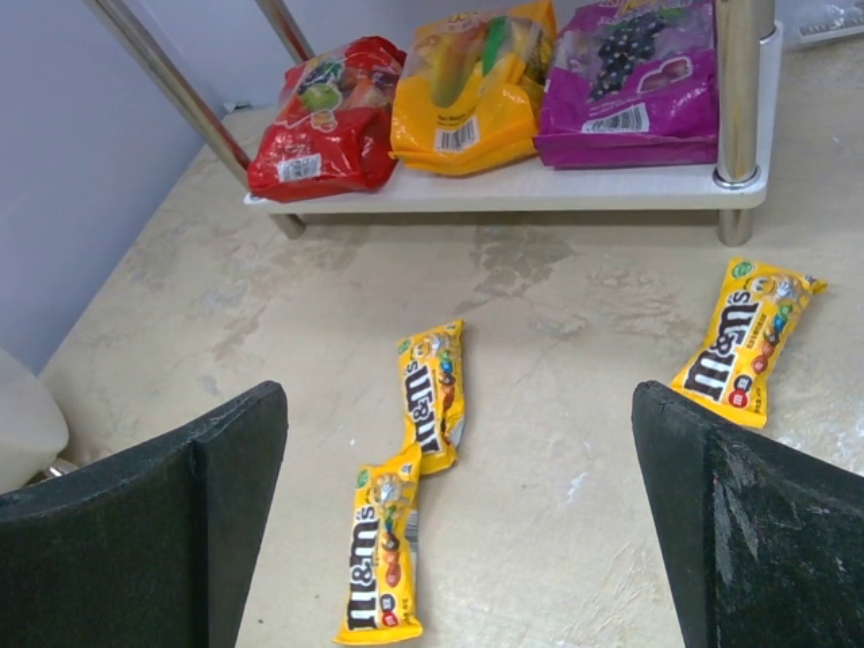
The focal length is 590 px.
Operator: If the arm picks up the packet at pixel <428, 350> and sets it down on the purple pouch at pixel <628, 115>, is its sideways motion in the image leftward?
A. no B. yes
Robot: A
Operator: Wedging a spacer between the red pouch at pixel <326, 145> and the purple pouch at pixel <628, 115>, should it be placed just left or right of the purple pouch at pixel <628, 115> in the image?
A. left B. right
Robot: A
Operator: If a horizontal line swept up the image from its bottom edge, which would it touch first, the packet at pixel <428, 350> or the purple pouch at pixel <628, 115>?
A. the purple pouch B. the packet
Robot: B
